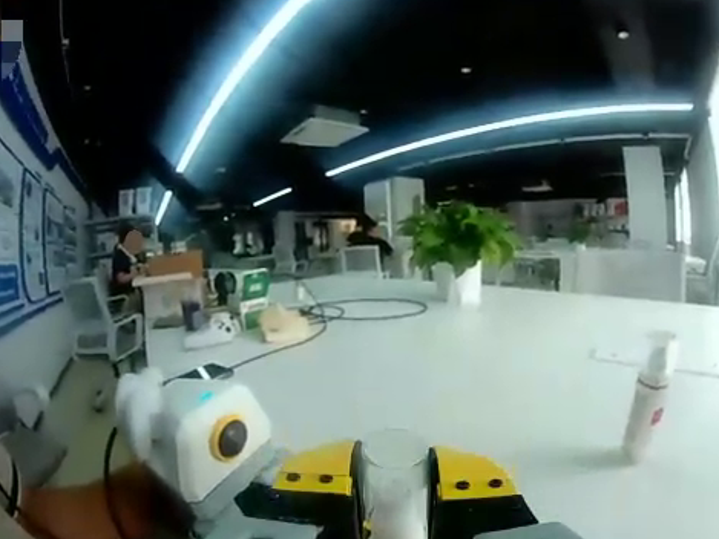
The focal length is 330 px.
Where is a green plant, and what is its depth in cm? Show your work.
Pixel: (460, 242)
Edges: (452, 199), (468, 268)
Apparent span = √((468 − 452)² + (268 − 199)²) = 71 px
Actual span ≈ 20.3 cm
Depth = focal length × actual span / apparent span = 330 × 20.3 / 71 = 94.4 cm
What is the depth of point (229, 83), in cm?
210.8
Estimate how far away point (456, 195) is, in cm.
520.5
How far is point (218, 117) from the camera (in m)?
2.938
